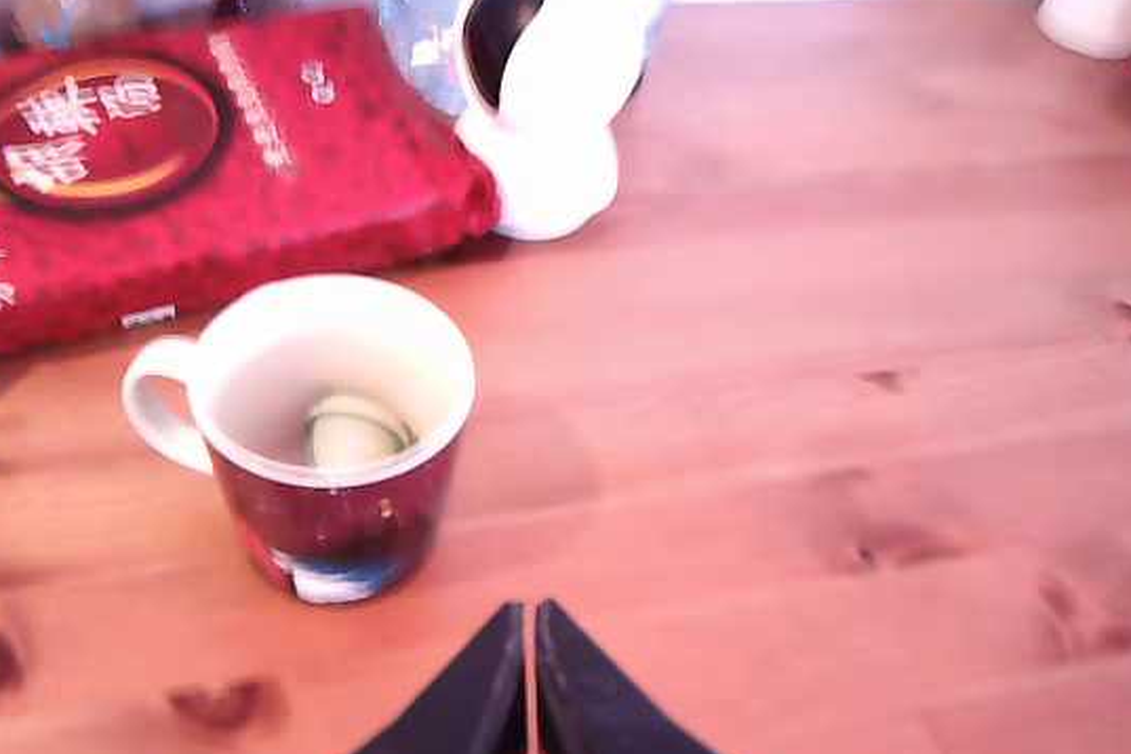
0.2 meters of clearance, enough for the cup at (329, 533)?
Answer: Yes.
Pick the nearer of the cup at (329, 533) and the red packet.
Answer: cup
